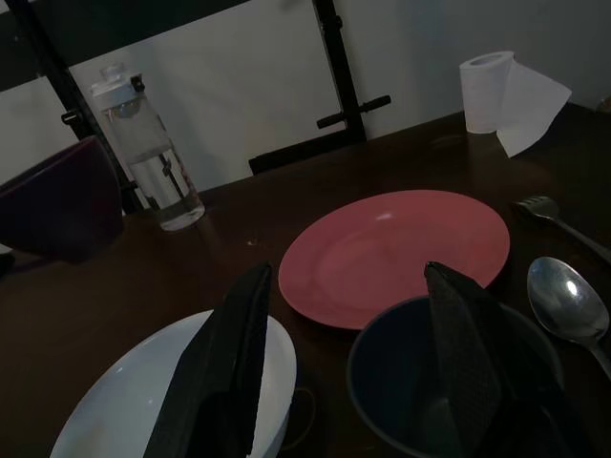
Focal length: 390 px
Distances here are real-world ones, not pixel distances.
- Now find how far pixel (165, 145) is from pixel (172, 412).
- 21.1 inches
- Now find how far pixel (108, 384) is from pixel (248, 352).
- 9.5 inches
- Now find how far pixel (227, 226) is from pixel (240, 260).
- 4.4 inches
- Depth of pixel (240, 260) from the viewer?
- 17.2 inches
